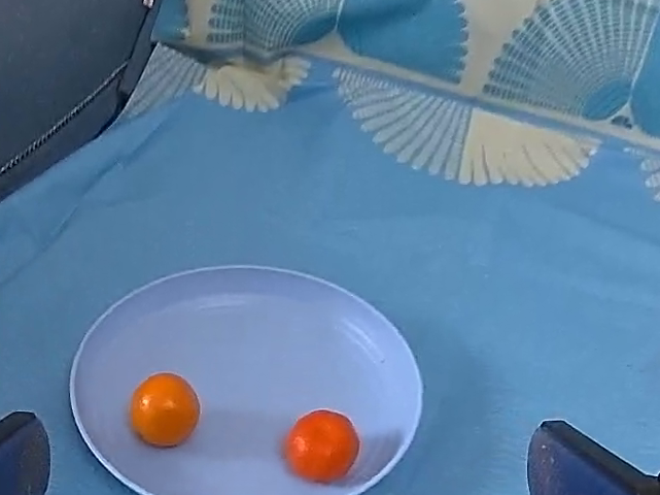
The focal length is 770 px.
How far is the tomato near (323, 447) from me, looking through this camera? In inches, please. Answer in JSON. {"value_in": 15}
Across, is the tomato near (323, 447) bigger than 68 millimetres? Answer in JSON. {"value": false}
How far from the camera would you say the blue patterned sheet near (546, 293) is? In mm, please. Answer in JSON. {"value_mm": 526}
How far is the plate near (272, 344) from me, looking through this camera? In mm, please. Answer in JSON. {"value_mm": 466}
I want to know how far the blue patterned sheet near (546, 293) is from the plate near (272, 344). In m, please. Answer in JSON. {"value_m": 0.20}
